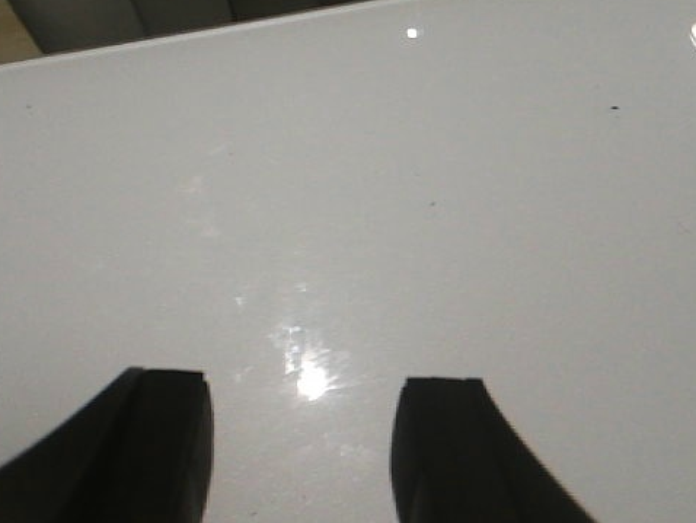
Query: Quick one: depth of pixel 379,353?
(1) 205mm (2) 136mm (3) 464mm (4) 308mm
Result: 3
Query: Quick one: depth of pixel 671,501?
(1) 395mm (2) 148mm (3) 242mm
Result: 1
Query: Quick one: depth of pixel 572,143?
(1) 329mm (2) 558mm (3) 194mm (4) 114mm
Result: 2
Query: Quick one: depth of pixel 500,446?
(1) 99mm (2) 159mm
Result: 1
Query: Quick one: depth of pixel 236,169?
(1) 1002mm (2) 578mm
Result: 2
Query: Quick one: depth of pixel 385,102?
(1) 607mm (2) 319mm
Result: 1
